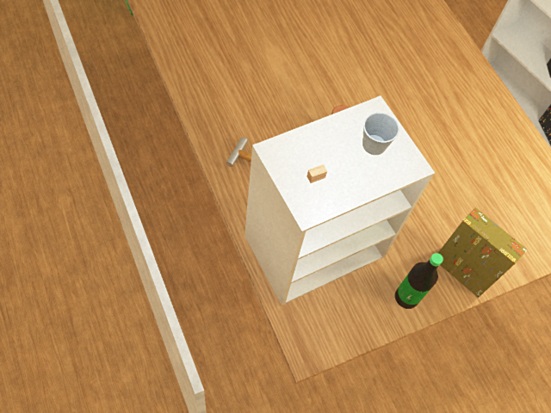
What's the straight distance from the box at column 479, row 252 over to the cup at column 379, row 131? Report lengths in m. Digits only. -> 0.51
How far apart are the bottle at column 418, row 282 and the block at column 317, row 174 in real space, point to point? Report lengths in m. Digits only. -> 0.50
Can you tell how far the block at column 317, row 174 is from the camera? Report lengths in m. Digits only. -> 1.46
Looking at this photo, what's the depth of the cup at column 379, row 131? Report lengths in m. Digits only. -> 1.54
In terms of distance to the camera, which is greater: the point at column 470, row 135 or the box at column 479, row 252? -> point at column 470, row 135
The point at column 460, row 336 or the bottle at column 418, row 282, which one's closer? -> bottle at column 418, row 282
